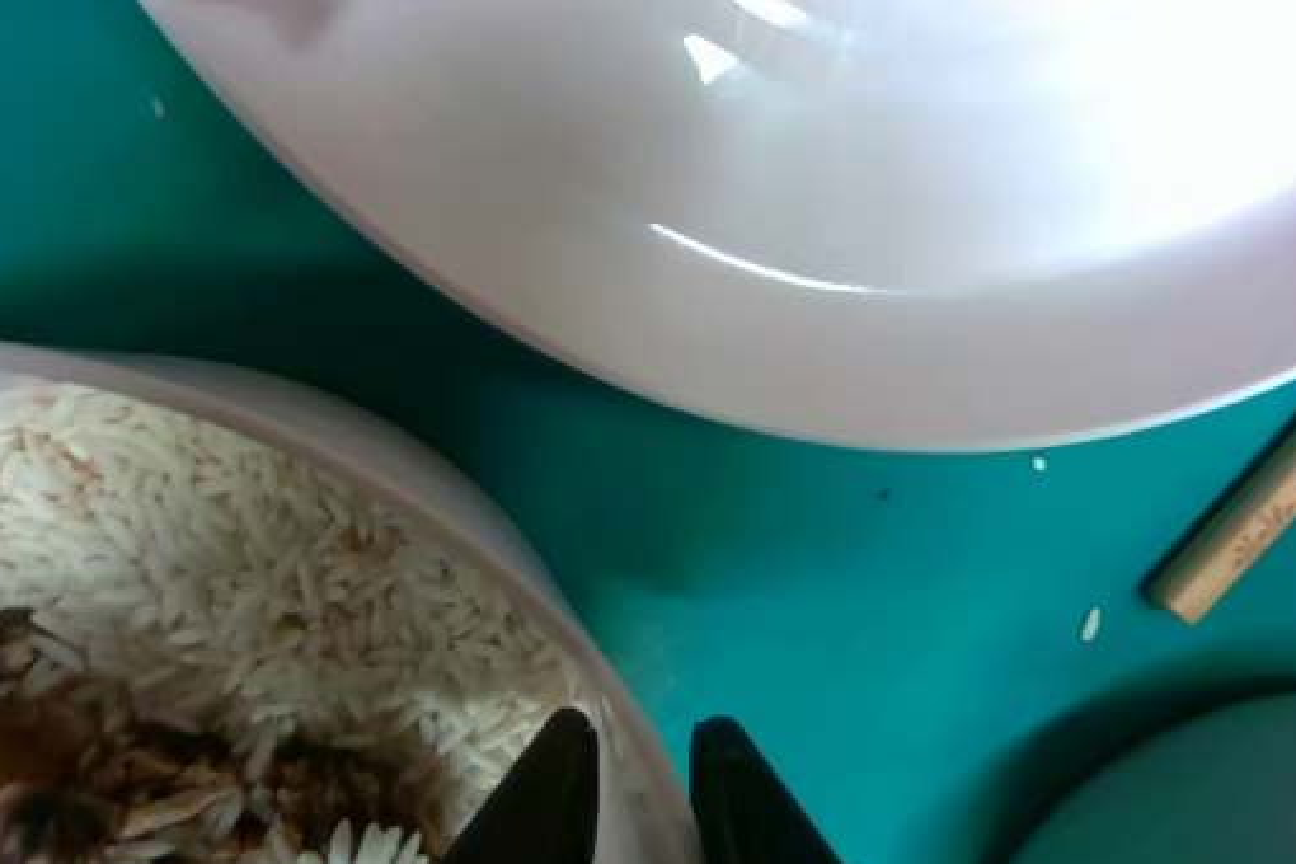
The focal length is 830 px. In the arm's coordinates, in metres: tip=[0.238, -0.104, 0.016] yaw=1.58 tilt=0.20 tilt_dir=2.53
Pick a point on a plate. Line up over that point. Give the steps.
Plate: at (888, 224)
Going straight down, the gripper lands at: (638, 752)
Gap right in the image ≈ 0.032 m
Gap up in the image ≈ 0.058 m
Image right, in the arm's axes = (cos(yaw), sin(yaw)) = (cos(1.58), sin(1.58)) = (-0.009, 1.000)
Image up, in the arm's axes = (-sin(yaw), cos(yaw)) = (-1.000, -0.009)
Move = gap right · image right + gap up · image up = 0.032 · (-0.009, 1.000) + 0.058 · (-1.000, -0.009) = (-0.058, 0.031) m
New position = tip + move = (0.238, -0.104) + (-0.058, 0.031) = (0.180, -0.073) m
Distance to move = √((-0.058)² + 0.031²) = 0.066 m
Lined up before the move (within 0.02 m)? 0.066 ≥ 0.02, so no
